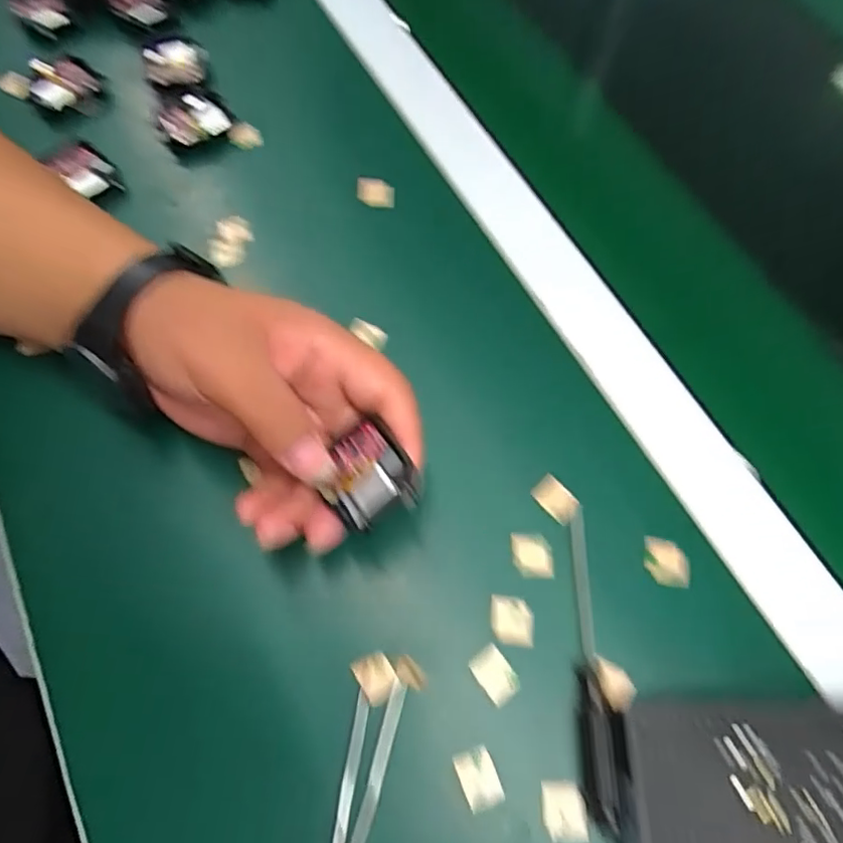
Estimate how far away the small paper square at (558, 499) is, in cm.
28.7
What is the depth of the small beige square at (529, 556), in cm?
27.6
